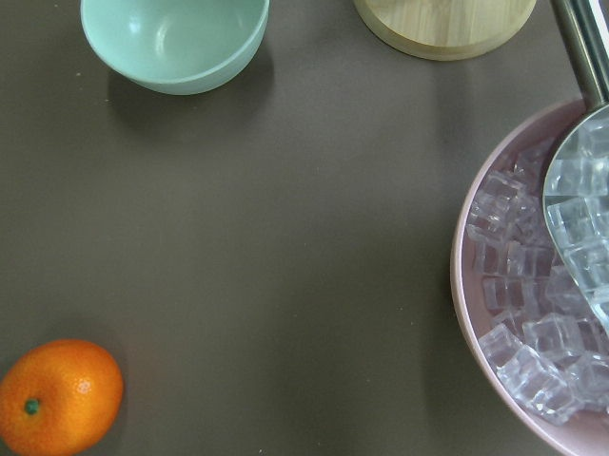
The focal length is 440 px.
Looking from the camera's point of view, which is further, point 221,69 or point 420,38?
point 420,38

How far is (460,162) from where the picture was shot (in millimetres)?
331

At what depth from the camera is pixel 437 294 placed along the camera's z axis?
12.36 inches

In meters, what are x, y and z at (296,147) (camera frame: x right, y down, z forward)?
(-0.006, -0.061, 0.342)

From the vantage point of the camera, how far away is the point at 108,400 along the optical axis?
0.934 feet

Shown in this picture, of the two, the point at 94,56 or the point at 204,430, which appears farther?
the point at 94,56

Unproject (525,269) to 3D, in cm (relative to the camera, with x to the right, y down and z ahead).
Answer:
(13.5, 2.6, 26.8)

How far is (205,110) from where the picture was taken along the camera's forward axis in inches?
13.90

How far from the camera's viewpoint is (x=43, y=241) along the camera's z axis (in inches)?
13.41

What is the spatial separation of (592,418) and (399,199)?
7.03 inches

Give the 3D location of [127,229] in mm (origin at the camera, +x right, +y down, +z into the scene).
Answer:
(-137, 2, 338)

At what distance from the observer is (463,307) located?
0.703 feet

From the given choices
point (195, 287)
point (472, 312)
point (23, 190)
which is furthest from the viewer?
point (23, 190)

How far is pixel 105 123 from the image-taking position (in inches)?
14.03

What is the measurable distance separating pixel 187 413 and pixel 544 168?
0.276 metres

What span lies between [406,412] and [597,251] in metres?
0.160

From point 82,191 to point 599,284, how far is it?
351 mm

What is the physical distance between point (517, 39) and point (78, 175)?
365 millimetres

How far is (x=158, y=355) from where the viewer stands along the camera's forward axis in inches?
12.54

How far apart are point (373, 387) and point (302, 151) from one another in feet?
0.593

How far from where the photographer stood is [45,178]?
1.150 feet

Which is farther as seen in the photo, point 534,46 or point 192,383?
point 534,46

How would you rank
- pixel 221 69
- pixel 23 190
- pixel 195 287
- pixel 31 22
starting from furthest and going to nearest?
pixel 31 22
pixel 23 190
pixel 195 287
pixel 221 69
